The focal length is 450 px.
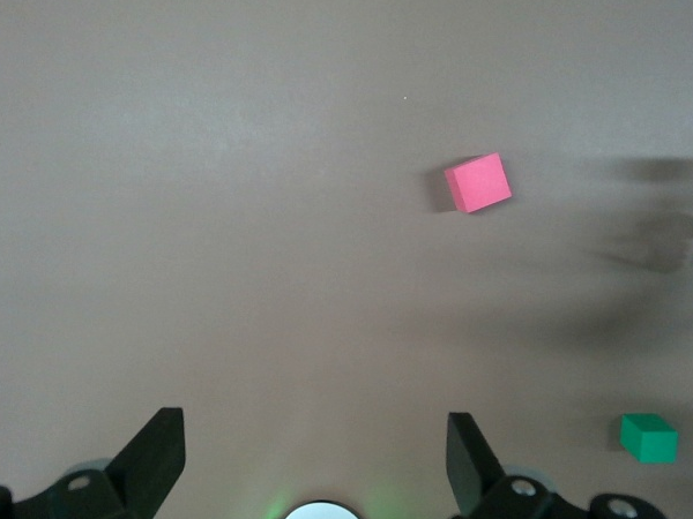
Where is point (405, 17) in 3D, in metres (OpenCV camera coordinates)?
(0.078, -0.318, 0.591)

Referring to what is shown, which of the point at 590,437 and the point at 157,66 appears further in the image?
the point at 590,437

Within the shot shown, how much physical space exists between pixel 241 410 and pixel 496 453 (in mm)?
405

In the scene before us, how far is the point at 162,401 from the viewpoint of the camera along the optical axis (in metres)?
0.700

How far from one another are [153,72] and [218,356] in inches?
16.53

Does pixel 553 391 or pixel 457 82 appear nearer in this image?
pixel 457 82

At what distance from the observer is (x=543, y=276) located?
2.116ft

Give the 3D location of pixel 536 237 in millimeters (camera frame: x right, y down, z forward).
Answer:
(270, -32, 635)

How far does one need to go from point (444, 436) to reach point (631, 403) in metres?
0.287

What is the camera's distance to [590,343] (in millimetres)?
659

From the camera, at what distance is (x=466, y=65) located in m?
0.599

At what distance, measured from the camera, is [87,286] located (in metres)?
0.672

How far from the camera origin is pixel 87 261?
665mm

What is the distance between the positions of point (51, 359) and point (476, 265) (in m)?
0.671

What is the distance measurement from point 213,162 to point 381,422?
1.528 ft

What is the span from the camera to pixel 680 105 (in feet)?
1.959

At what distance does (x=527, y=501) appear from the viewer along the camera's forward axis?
0.099 m

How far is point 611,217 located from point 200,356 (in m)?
0.635

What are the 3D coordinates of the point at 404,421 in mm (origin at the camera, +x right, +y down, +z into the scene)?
(91, 253, 691)

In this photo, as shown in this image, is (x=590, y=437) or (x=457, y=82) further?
(x=590, y=437)

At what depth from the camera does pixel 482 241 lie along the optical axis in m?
0.640
